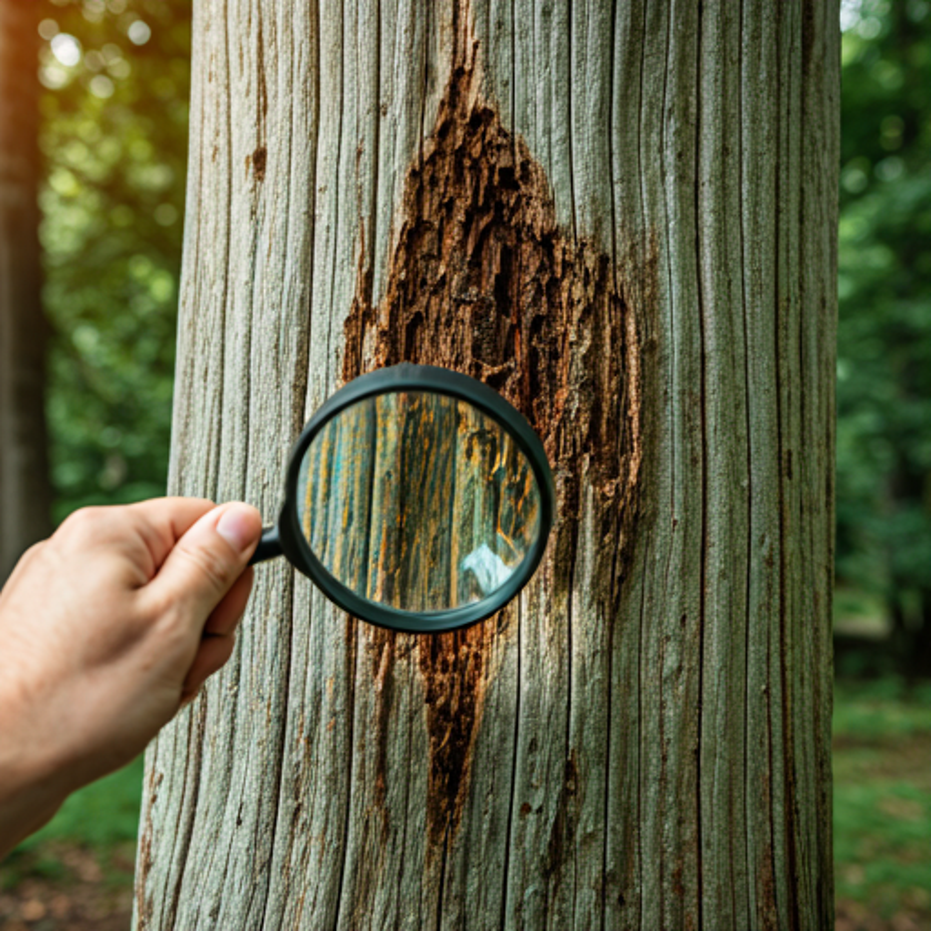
Operator: Camera distance of the magnifying glass, in cm?
Robot: 35.5
Operator: Checking: how far is the black lens rim from my camera right now, in cm?
Robot: 31.7
Operator: How far is the surface at <355, 473> from where the picture was taken, in cm?
Robot: 35.4
Operator: I'm wondering how far the black lens rim at pixel <442, 388> is from the magnifying glass at pixel <415, 499>. Answer in cm.
Robot: 5.4
Operator: What depth does the camera see the surface at <733, 630> at, in cm?
Robot: 36.5
Operator: What's the distance to the surface at <710, 137> from the camera position, in cm?
Robot: 36.5
Operator: What's the spatial distance between the surface at <355, 473> and the surface at <175, 659>, in cm?
Robot: 8.7
